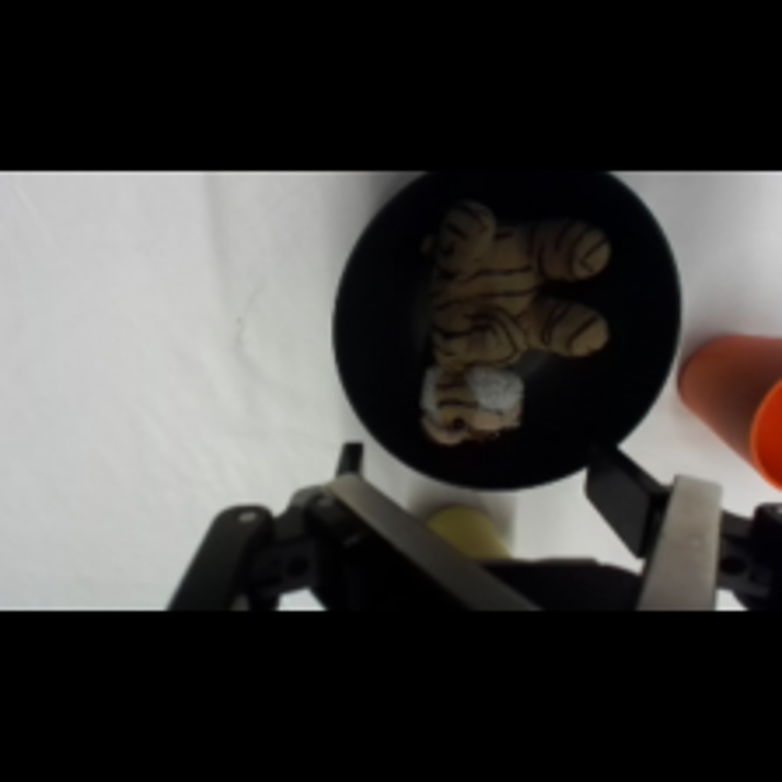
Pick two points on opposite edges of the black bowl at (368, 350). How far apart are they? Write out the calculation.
Actual span ≈ 17.6 cm
Edges: (333, 334), (678, 327)
Span in pixels = √((678 − 333)² + (334 − 327)²) = 345 px
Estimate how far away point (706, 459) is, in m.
0.295
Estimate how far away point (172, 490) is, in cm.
32.5
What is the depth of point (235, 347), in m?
0.287
